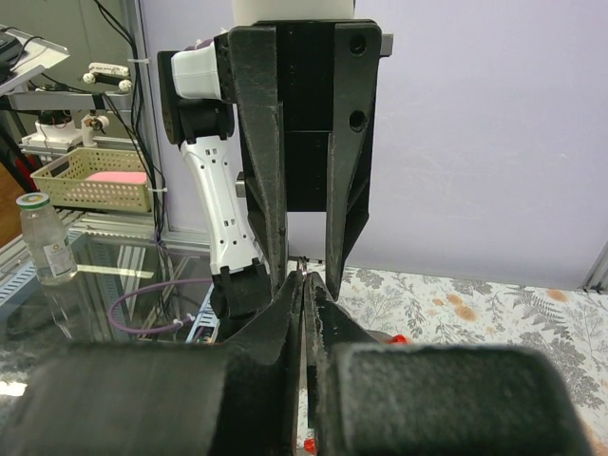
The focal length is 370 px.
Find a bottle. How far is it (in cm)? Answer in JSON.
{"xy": [45, 233], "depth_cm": 63.4}
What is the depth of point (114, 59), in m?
2.058
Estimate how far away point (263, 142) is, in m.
0.168
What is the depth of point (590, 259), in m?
0.841
